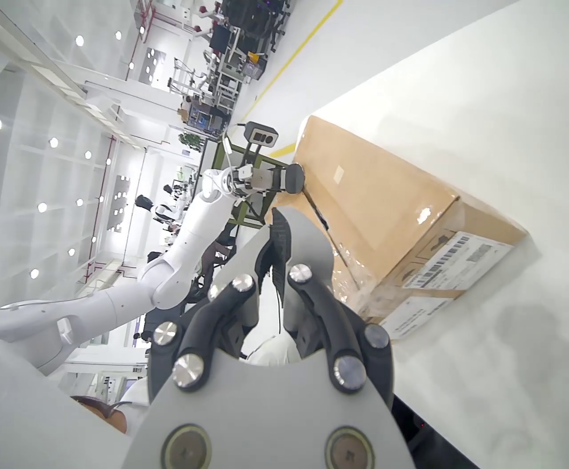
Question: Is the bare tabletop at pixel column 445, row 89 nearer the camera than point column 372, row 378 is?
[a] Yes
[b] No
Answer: b

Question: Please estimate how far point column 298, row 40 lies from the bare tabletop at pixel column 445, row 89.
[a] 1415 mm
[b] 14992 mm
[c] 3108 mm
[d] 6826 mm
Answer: c

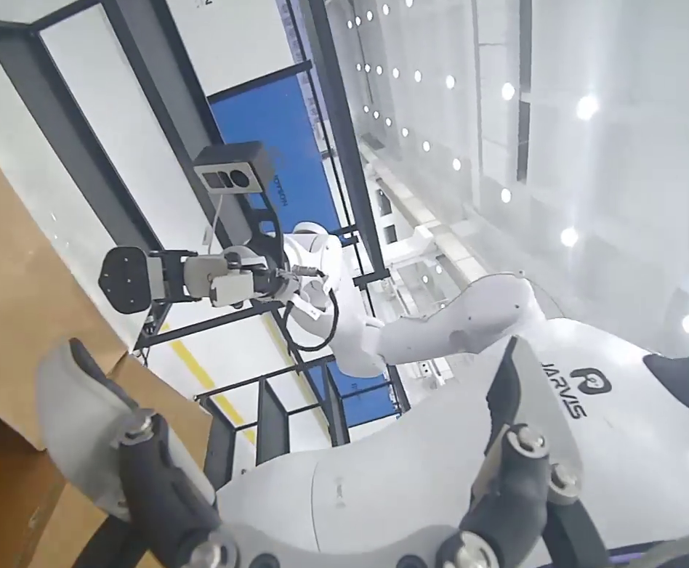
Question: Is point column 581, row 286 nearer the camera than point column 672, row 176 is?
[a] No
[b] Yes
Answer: a

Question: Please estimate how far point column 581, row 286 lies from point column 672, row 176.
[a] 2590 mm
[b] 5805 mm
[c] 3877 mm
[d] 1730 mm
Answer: d

